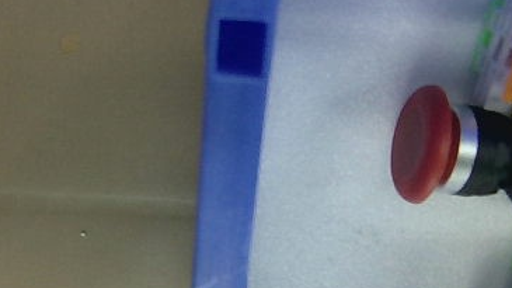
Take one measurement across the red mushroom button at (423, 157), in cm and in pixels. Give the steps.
Physical size ≈ 3.7 cm
Opposite edges: (416, 202), (435, 85)
Apparent size = √((435 - 416)² + (202 - 85)²) = 119 px
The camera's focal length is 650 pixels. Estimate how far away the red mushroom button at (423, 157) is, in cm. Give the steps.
Distance = focal length · physical size / apparent size = 650 · 3.7 / 119 = 20.2 cm
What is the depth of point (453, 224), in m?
0.253
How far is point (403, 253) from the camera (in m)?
0.263
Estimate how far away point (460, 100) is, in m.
0.231
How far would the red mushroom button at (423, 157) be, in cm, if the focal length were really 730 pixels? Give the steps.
Distance = focal length · physical size / apparent size = 730 · 3.7 / 119 = 22.7 cm
